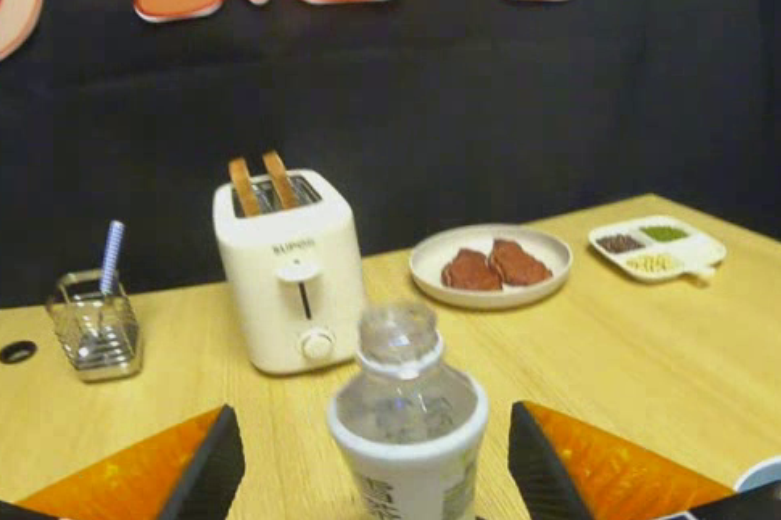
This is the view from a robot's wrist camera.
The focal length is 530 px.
Prompt: Planning a pinch grasp on the white toaster at pixel (287, 248): how wide is it (cm)? Roughly is fine.
Response: Roughly 12 centimetres.

Prompt: What's the depth of the straw at pixel (115, 237) in this frame (cm)? Roughly is fine.
Response: Roughly 53 centimetres.

Prompt: Quick one: depth of the bottle at pixel (408, 414) (cm)? Roughly is fine.
Response: Roughly 16 centimetres.

